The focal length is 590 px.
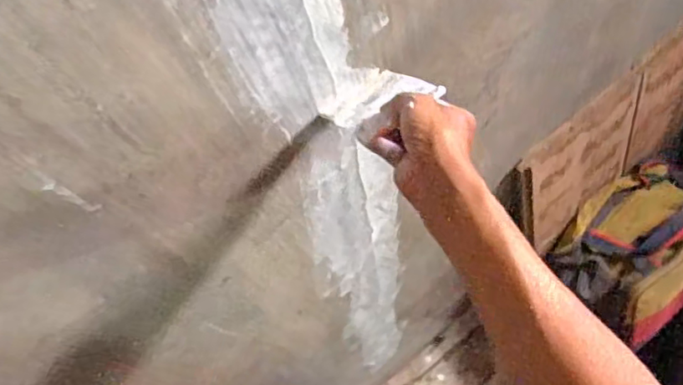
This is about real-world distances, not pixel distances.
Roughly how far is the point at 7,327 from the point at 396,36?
39.8cm

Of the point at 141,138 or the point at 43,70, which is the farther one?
the point at 141,138

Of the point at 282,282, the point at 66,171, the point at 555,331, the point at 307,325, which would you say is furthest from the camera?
the point at 307,325

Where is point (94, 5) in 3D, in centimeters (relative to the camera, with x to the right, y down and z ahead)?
(-13.6, -10.7, 36.8)

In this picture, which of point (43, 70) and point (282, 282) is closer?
point (43, 70)

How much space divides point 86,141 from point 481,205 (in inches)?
10.47

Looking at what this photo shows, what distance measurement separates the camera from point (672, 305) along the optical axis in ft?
3.344

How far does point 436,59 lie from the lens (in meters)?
0.590

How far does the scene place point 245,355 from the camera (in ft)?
2.644

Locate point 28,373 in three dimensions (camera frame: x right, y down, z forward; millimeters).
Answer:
(-269, 161, 587)

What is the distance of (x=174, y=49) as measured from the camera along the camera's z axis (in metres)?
0.419

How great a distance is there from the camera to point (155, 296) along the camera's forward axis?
0.605 meters

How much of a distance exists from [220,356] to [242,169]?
317 mm

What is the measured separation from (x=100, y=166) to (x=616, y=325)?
922 millimetres

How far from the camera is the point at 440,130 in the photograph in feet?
1.312

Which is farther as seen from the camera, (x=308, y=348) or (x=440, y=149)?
(x=308, y=348)

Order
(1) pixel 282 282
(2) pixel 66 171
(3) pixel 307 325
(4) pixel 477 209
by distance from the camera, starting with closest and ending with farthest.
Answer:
1. (4) pixel 477 209
2. (2) pixel 66 171
3. (1) pixel 282 282
4. (3) pixel 307 325

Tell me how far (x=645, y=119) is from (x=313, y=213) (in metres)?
0.753

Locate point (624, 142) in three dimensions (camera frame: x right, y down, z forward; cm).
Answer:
(55.2, -9.7, 106.4)

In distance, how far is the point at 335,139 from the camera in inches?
23.34

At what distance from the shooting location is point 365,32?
51.0cm

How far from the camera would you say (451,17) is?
56.4 centimetres

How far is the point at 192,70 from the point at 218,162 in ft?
0.332
